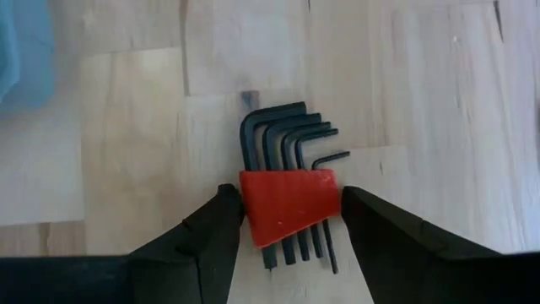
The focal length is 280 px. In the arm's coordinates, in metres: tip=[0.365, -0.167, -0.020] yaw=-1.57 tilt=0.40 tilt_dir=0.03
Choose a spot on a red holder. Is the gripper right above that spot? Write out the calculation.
Red holder: pixel (290, 207)
Going straight down, the gripper lands at: (296, 199)
Offset right in the image ≈ -0.004 m
Offset up in the image ≈ -0.001 m
Image right, in the arm's axes = (cos(yaw), sin(yaw)) = (cos(-1.57), sin(-1.57)) = (0.001, -1.000)
Image up, in the arm's axes = (-sin(yaw), cos(yaw)) = (1.000, 0.001)
Move = offset right × image right + offset up × image up = -0.004 × (0.001, -1.000) + (-0.001) × (1.000, 0.001) = (-0.001, 0.004) m
Target = tip + move = (0.365, -0.167) + (-0.001, 0.004) = (0.364, -0.163) m
Distance to move = √((-0.001)² + 0.004²) = 0.004 m
Lined up (within 0.02 m)? 0.004 < 0.02, so yes
